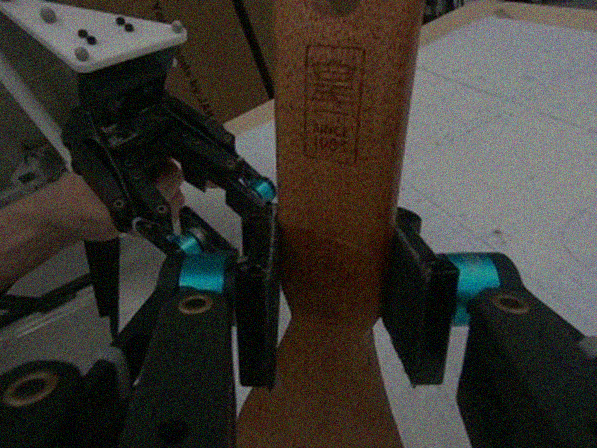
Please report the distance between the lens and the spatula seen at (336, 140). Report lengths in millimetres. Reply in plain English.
It's roughly 83mm from the lens.
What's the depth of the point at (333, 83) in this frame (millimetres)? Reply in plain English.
I'd say 80mm.
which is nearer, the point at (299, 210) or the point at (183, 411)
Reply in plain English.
The point at (183, 411), I think.
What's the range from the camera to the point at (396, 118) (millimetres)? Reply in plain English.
Somewhere near 81mm.
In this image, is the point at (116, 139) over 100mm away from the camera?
Yes.
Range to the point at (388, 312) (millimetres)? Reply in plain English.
The point at (388, 312) sits about 90mm away.
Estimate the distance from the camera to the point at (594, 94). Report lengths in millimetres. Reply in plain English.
Approximately 330mm.
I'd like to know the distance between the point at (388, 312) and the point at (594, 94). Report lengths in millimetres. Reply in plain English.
346mm
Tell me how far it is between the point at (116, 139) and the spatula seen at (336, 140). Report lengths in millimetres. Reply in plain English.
Roughly 193mm in a straight line.
